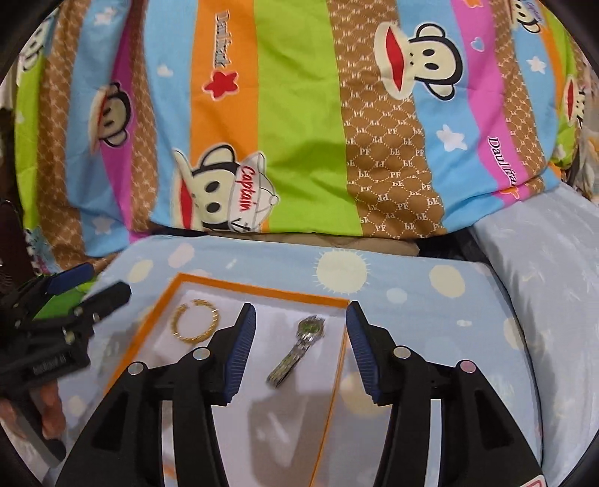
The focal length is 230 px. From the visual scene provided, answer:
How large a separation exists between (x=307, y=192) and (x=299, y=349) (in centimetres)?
26.5

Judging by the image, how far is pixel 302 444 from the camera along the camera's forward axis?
0.14 m

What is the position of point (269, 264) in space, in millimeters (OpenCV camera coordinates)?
(-40, 16, 297)

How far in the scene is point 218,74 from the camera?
32.4 centimetres

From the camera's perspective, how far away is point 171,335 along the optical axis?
226 mm

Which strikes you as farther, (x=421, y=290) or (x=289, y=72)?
(x=289, y=72)

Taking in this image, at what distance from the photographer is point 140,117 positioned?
0.40 meters

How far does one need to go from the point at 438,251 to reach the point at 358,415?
29.2cm

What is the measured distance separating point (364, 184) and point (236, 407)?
352 millimetres

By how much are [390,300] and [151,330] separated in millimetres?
272

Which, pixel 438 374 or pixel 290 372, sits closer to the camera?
pixel 438 374

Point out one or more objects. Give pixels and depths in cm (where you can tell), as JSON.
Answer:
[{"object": "striped cartoon-monkey blanket", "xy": [299, 131], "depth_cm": 34.8}, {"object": "watch", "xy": [297, 350], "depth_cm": 20.4}, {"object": "plain light blue pillow", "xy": [543, 269]}]

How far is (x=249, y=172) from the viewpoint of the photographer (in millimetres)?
386

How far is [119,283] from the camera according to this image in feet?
0.42

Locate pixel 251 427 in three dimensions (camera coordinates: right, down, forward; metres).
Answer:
(-0.043, 0.150, 0.153)

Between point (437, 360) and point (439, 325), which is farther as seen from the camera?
point (439, 325)

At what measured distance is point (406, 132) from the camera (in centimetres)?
32.5

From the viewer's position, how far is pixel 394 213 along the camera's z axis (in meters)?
0.34
